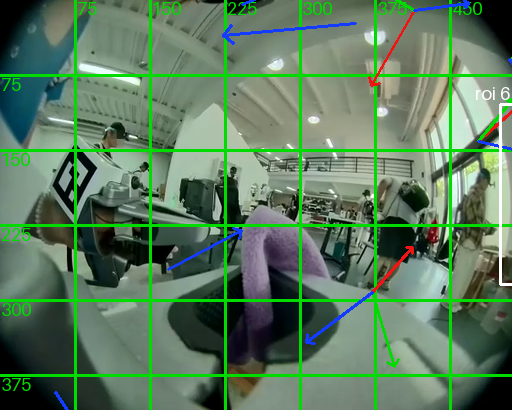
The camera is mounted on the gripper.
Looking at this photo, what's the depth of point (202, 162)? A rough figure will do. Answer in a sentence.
Its depth is about 302 centimeters.

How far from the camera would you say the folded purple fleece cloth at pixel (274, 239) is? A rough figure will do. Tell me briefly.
Close to 9 centimeters.

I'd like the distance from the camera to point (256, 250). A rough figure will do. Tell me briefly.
Roughly 8 centimeters from the viewpoint.

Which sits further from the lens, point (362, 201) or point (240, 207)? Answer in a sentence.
Point (362, 201) is the farther one.

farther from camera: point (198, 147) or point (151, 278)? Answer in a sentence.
The more distant is point (198, 147).

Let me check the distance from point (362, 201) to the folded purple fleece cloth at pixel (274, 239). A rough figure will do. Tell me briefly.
About 418 centimeters apart.

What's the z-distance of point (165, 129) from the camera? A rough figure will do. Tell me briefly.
Roughly 334 centimeters.

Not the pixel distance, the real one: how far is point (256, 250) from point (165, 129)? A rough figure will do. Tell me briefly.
approx 508 centimeters

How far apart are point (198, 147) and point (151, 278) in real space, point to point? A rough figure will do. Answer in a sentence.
It's about 283 centimeters.

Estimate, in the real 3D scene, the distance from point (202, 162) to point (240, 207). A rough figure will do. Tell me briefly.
Straight line: 190 centimeters.

